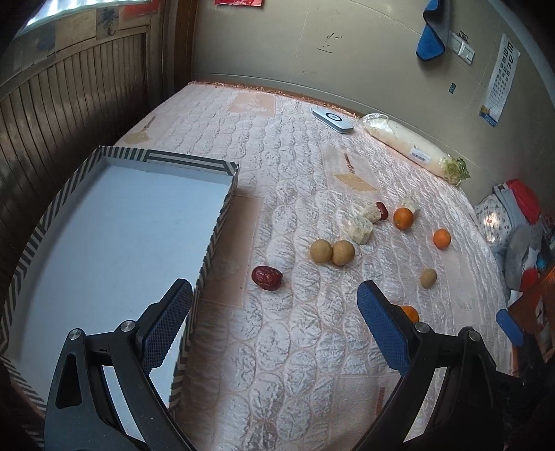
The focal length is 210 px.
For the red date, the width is 2.8 cm.
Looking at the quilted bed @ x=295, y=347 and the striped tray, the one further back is the striped tray.
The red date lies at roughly 18.5 cm from the camera.
